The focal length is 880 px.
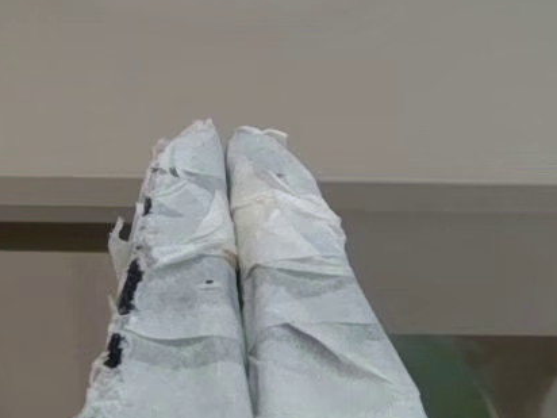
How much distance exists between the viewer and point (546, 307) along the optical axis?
1.187 ft

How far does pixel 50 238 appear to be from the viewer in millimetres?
298

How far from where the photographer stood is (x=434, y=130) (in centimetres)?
32.8

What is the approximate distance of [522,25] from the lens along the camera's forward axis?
0.390m

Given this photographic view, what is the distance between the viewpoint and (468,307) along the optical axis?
355 mm

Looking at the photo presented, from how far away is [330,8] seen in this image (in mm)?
383

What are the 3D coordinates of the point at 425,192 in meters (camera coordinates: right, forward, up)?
(0.048, 0.309, 0.006)

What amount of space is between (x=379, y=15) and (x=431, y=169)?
0.099 meters

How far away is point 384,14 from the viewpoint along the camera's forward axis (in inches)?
15.13

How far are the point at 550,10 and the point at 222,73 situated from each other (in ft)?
0.508

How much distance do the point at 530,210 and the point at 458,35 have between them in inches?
3.67

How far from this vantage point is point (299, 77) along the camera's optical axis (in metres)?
0.344

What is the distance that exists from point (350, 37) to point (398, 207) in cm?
9.2

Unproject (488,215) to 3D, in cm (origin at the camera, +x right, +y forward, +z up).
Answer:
(7.0, 31.9, -0.2)

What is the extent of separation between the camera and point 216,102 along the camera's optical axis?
327 mm

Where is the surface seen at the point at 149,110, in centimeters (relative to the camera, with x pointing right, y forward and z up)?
(-4.8, 31.9, 3.6)
